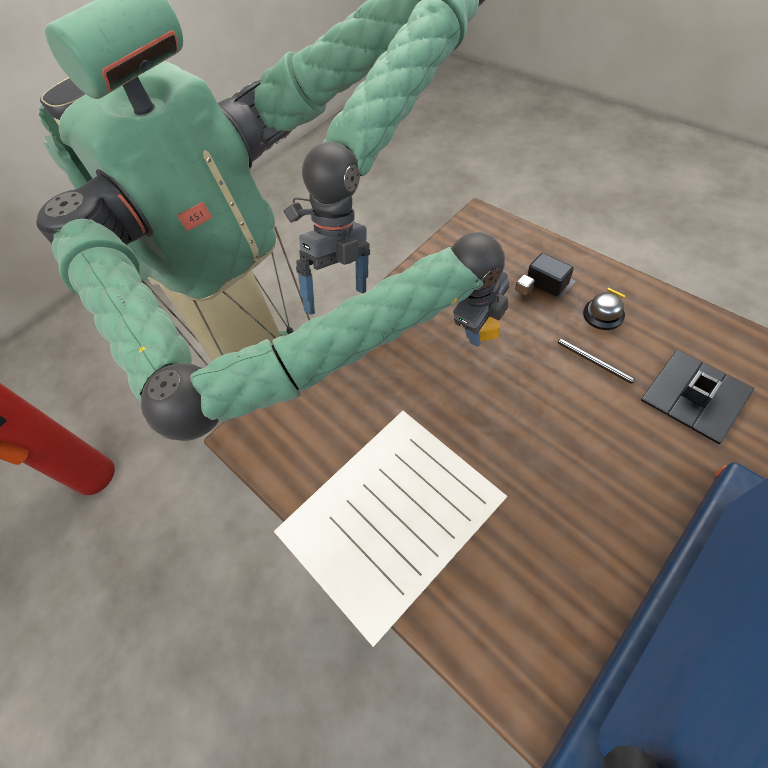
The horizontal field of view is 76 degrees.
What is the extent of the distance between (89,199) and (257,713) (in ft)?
4.937

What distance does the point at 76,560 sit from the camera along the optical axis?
72.29 inches

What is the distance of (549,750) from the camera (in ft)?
2.389

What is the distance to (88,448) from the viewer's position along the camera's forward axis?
1.885 metres

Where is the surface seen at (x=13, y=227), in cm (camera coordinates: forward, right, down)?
(224.9, -170.5, -72.0)

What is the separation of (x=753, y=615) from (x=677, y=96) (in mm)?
3233

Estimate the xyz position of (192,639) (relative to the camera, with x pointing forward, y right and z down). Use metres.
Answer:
(1.649, -0.646, 0.862)

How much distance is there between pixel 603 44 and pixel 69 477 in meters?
3.539

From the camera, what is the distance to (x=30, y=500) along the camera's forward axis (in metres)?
1.990

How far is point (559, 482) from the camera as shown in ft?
3.086

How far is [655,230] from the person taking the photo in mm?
2422

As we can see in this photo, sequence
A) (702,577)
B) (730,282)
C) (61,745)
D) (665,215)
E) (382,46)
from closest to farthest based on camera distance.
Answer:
(702,577), (382,46), (61,745), (730,282), (665,215)

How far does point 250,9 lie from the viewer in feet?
8.272

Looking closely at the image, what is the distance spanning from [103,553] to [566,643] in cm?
172.2

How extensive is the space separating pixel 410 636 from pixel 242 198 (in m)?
1.015

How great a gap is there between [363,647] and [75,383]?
177.0cm

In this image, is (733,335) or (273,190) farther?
(273,190)

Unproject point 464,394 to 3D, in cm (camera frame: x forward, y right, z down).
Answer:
(106.5, 17.6, 2.3)

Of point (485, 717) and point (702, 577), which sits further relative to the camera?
point (485, 717)

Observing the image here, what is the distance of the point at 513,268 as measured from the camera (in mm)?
1245

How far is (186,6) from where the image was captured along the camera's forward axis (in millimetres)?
2297

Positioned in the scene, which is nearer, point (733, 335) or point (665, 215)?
point (733, 335)

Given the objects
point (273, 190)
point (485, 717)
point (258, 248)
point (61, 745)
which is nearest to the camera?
point (485, 717)
